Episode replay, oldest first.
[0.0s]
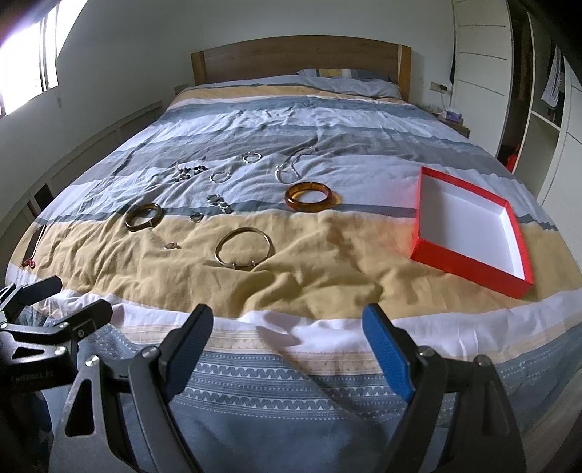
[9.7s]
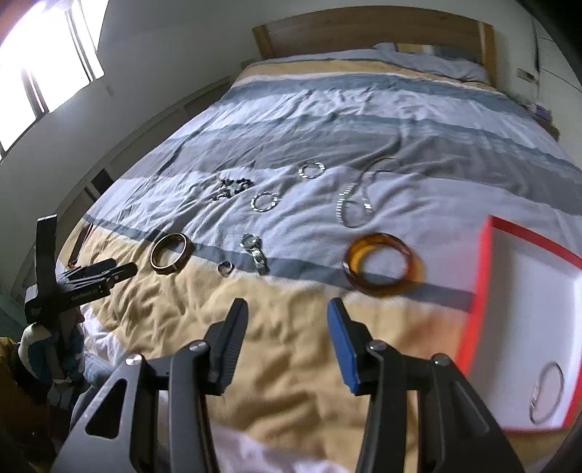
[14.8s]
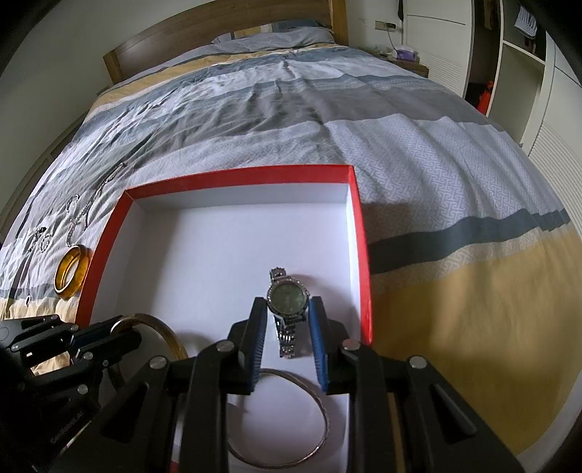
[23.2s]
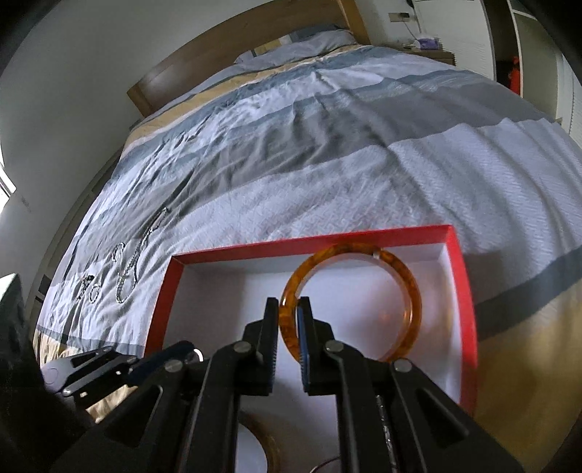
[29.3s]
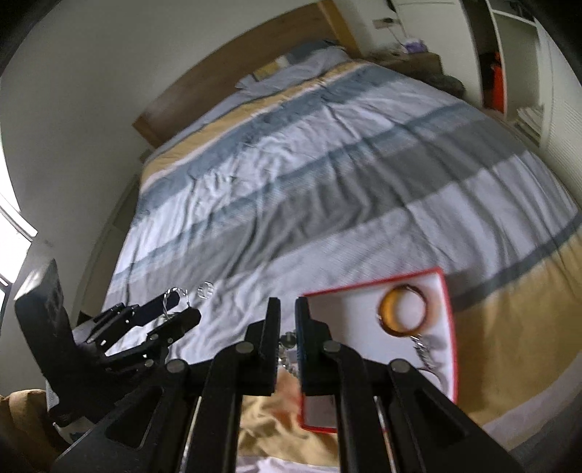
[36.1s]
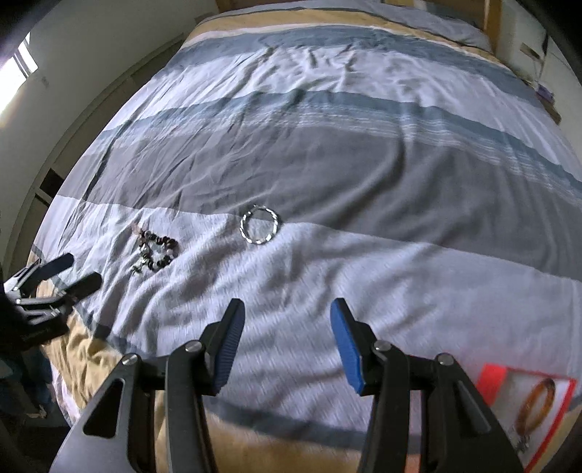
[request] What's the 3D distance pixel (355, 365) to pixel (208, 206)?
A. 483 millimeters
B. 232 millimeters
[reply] B. 232 millimeters
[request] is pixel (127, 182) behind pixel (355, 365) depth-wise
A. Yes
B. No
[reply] A. Yes
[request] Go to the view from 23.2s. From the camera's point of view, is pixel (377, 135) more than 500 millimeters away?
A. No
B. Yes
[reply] A. No
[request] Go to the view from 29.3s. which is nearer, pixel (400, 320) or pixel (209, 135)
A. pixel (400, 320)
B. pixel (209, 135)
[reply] A. pixel (400, 320)
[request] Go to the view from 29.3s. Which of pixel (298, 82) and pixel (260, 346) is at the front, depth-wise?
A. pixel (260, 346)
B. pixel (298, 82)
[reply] A. pixel (260, 346)
